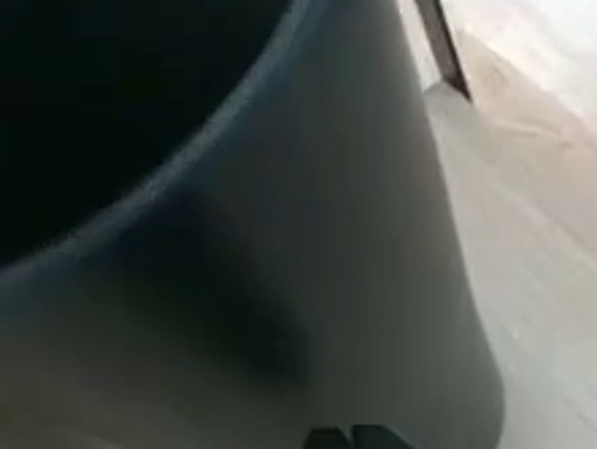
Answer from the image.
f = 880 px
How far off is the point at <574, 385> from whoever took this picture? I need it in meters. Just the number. 0.229
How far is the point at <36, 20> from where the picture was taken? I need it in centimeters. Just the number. 13.7
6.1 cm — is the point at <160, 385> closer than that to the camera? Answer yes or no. no
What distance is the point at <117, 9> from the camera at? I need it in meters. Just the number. 0.140
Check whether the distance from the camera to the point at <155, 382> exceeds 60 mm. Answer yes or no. yes
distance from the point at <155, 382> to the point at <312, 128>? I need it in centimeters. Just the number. 3.4
